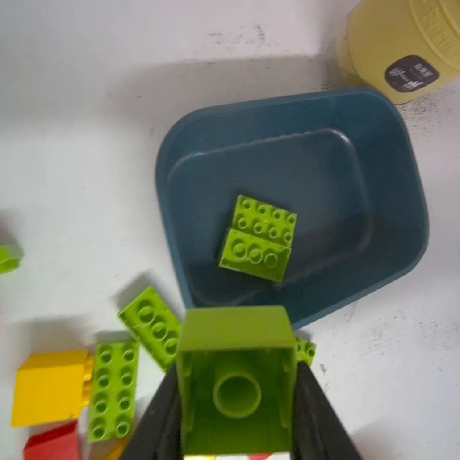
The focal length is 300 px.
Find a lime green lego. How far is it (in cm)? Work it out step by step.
Pixel: (238, 343)
Opposite edges: (178, 382), (295, 379)
Apparent span = √((295 − 178)² + (382 − 379)²) = 117 px
Real span ≈ 3.3 cm
Distance = focal length × real span / apparent span = 300 × 3.3 / 117 = 8.5 cm
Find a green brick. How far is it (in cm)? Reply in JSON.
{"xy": [307, 347], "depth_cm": 28.7}
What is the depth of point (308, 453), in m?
0.072
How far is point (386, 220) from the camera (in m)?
0.320
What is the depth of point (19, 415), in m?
0.189
